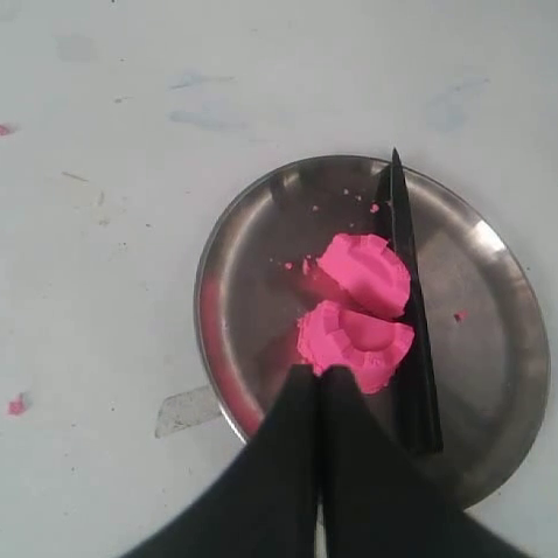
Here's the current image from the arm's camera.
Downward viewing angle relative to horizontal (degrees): 61
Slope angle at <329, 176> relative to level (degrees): 28
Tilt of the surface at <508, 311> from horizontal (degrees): 26
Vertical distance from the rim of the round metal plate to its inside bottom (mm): 13
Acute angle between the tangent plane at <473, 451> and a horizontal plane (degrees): 8
